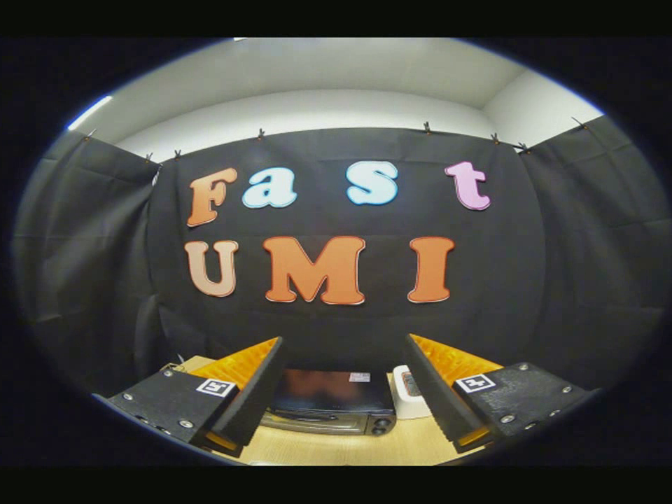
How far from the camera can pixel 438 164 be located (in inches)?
34.27

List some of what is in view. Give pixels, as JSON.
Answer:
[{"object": "dark toaster oven", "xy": [332, 406]}, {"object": "light wooden table", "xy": [345, 449]}]

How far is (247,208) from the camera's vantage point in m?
0.94

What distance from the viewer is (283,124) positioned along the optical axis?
1335 millimetres

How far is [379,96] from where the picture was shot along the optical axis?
4.520 ft

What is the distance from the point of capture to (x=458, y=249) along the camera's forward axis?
0.82 meters

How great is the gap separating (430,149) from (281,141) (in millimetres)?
699

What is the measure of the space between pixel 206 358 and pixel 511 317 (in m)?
1.46

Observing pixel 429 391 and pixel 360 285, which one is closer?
pixel 429 391

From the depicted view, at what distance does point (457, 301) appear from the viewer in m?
0.80

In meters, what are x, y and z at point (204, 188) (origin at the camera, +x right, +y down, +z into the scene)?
(-0.658, -0.369, 0.978)

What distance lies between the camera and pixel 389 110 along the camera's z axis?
1350 millimetres

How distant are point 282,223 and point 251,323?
49.6 centimetres

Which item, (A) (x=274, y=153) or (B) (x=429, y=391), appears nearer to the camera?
(B) (x=429, y=391)

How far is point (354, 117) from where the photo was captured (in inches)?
52.67

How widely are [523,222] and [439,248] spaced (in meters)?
0.49

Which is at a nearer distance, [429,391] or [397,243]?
[429,391]

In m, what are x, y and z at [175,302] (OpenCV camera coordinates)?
(-0.818, 0.278, 0.930)
